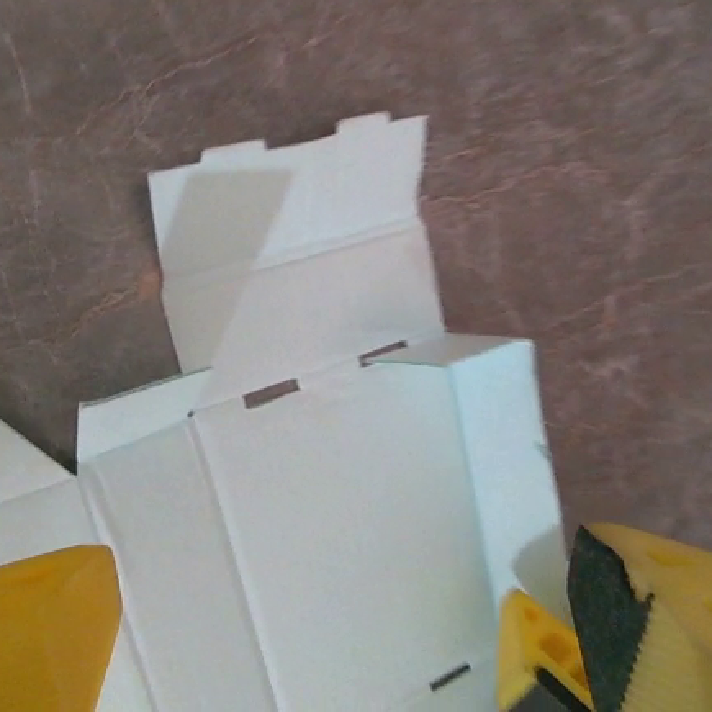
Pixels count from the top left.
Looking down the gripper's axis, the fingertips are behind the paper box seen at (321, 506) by 4.4 in.
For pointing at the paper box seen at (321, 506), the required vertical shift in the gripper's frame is down.
